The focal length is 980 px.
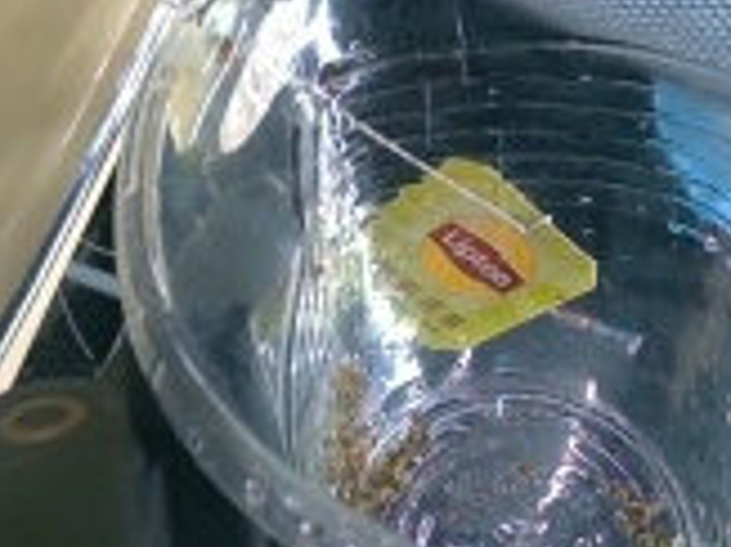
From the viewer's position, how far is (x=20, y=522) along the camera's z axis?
2.49 inches

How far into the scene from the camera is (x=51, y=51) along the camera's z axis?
0.109m

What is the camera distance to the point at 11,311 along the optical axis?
4.20 inches

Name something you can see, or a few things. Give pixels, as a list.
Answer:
- clear plastic cup [598, 289]
- yellow tea tag [482, 253]

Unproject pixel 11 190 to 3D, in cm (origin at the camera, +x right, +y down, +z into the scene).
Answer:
(-3.7, -0.9, 10.7)

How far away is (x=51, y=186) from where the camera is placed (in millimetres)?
108

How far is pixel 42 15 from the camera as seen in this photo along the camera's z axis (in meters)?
0.108

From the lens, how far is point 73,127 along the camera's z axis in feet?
0.358

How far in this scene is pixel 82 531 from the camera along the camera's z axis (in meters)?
0.062

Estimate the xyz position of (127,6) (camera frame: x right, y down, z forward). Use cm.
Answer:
(-2.7, -3.0, 11.1)

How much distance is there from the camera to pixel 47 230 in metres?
0.105
